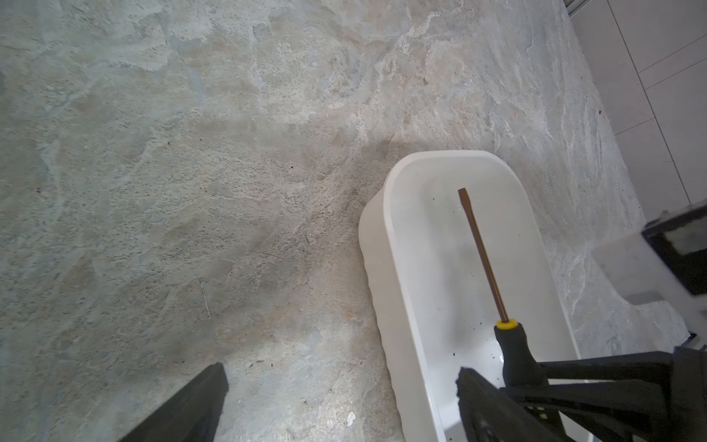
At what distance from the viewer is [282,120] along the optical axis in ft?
0.72

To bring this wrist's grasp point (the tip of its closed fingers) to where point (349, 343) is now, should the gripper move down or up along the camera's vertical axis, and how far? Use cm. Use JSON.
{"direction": "down", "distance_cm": 4.3}

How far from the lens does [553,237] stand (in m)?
0.38

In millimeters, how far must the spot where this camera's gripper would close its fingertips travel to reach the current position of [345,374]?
122

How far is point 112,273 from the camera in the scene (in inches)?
6.07

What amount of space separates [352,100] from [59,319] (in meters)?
0.27

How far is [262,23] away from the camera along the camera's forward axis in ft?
0.76

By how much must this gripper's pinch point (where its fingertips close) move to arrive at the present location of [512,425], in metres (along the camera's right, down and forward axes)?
(0.044, 0.000, -0.029)

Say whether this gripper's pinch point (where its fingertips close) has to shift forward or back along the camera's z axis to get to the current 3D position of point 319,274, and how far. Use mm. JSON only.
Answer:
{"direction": "forward", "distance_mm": 113}

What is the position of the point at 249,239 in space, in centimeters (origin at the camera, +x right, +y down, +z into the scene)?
(-7.6, 1.1, 19.1)

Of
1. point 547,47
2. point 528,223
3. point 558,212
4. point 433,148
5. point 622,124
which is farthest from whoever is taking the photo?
point 622,124

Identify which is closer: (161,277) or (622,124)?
(161,277)

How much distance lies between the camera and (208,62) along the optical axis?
0.670 ft

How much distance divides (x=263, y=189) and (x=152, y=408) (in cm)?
15.0

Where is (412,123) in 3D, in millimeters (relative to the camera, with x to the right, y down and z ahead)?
(75, -111, 290)

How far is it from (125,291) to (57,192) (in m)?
0.07

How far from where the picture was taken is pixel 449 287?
0.849 feet

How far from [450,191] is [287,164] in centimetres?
17.1

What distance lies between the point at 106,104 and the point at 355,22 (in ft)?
0.82

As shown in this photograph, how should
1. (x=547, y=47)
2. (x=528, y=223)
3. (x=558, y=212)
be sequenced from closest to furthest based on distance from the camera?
(x=528, y=223) → (x=558, y=212) → (x=547, y=47)

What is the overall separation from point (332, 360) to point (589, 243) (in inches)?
18.82

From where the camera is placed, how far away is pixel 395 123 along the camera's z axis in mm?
278

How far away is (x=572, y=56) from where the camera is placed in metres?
0.54

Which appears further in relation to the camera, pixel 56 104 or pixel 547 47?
pixel 547 47

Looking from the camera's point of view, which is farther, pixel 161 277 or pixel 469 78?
pixel 469 78

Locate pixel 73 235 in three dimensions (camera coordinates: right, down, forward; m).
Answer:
(-0.167, 0.006, 0.150)

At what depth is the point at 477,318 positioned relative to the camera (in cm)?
26.5
